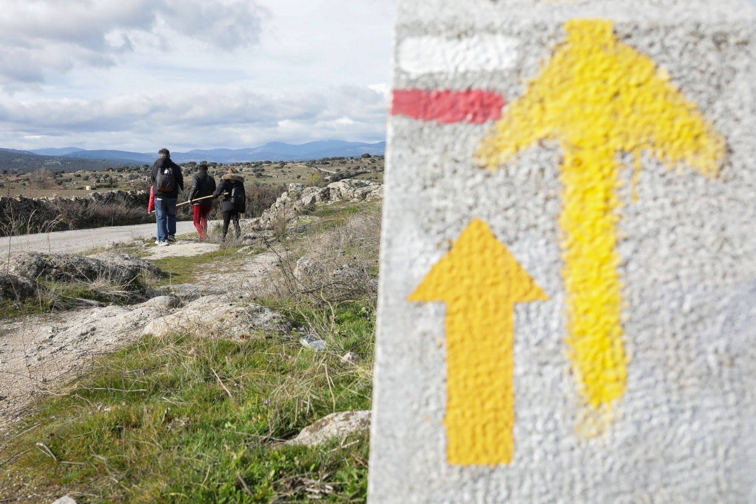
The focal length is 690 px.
est. length of the white painted stripe @ (456,55) (mm): 100
the yellow upward arrow @ (592,141) span across (mm): 201
3D dist the white painted stripe @ (456,55) to the yellow upward arrow @ (592,141) (mm): 135
distance from camera to the yellow upward arrow @ (592,141) (mm): 579
the yellow upward arrow @ (592,141) max extent (mm): 322
